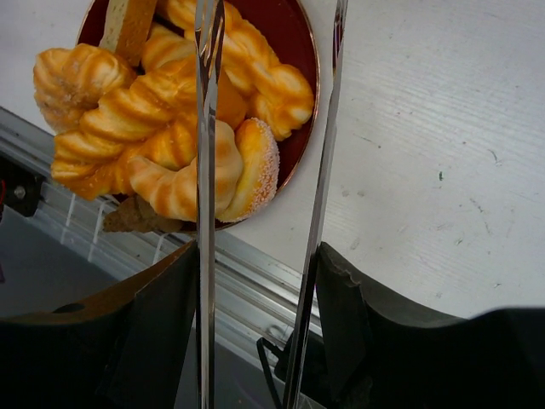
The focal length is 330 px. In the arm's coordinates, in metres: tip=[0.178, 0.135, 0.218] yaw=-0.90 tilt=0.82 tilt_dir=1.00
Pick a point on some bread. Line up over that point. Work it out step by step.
Bread: pixel (145, 128)
Going straight down, the gripper lands at: (333, 203)
Error right in the image ≈ -0.156 m
Error up in the image ≈ 0.070 m
Image right, in the arm's axes = (cos(yaw), sin(yaw)) = (cos(-0.90), sin(-0.90)) = (0.622, -0.783)
Image up, in the arm's axes = (-sin(yaw), cos(yaw)) = (0.783, 0.622)
Move = error right * image right + error up * image up = -0.156 * (0.622, -0.783) + 0.070 * (0.783, 0.622) = (-0.042, 0.166) m
New position = tip + move = (0.178, 0.135) + (-0.042, 0.166) = (0.136, 0.301) m
Length of the move = sqrt((-0.042)^2 + 0.166^2) = 0.171 m
Already lined up (within 0.02 m)? 0.171 >= 0.02, so no
